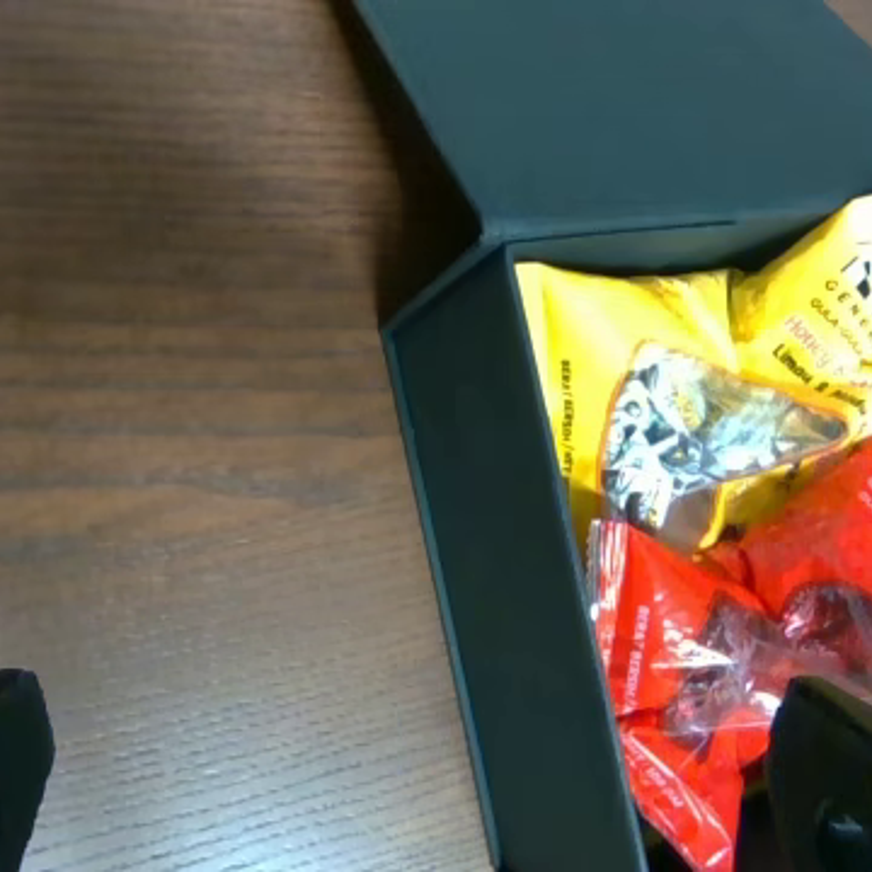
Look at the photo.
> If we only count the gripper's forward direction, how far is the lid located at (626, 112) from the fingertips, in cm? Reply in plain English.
Depth-wise, along the approach, the lid located at (626, 112) lies in front of the fingers by 17.8cm.
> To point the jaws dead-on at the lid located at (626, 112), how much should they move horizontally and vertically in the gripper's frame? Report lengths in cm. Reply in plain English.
The alignment correction needed for the lid located at (626, 112) in the tool frame is 6.5cm right and 5.7cm up.
